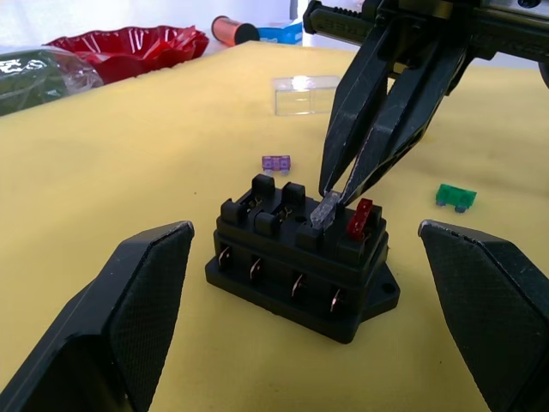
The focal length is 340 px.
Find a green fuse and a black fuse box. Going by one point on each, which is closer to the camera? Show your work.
Green fuse: at (455, 196), depth ≈ 18.5 cm
Black fuse box: at (296, 262), depth ≈ 12.6 cm
Compare the depths: 12.6 < 18.5
Closer to the camera: black fuse box
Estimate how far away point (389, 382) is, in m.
0.11
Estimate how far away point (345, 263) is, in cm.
11.7
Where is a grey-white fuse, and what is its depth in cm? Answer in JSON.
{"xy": [325, 210], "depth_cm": 13.0}
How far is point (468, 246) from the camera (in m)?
0.08
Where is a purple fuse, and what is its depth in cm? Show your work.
Location: (276, 162)
Edge pixels: (262, 165), (290, 165)
Apparent size = 290 - 262 = 28 px
Actual size ≈ 1.9 cm
Depth = focal length * actual size / apparent size = 340 * 1.9 / 28 = 23.1 cm
